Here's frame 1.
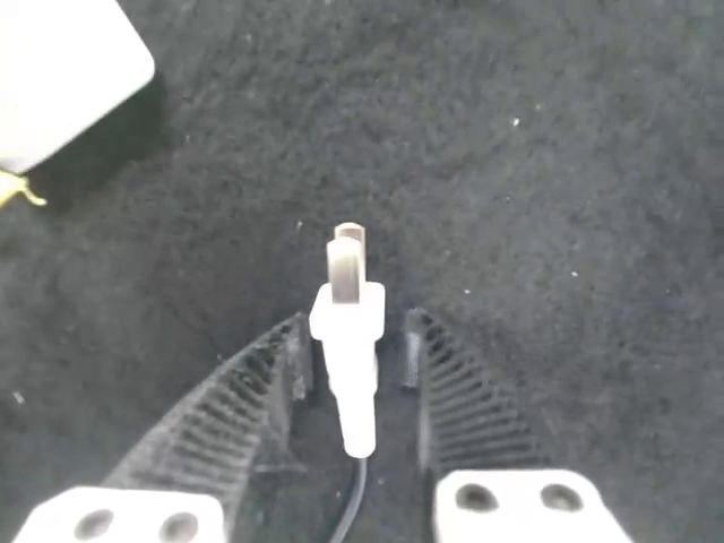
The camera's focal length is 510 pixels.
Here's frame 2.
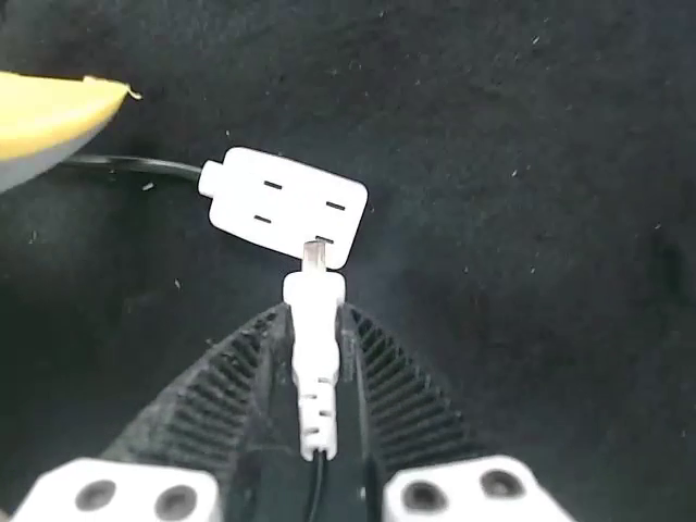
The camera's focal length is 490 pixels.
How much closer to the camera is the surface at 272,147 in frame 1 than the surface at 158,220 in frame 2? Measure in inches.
2.6 inches
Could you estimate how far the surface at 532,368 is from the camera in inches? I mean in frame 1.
4.9 inches
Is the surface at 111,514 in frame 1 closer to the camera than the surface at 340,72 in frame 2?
yes
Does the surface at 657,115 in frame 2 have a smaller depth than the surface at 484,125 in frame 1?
no
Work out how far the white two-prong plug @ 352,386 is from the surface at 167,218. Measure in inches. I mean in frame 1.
2.2 inches
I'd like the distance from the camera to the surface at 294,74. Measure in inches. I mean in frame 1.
4.4 inches
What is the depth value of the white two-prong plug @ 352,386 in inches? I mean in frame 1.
4.3 inches
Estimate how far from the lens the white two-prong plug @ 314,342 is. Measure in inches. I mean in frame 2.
4.9 inches
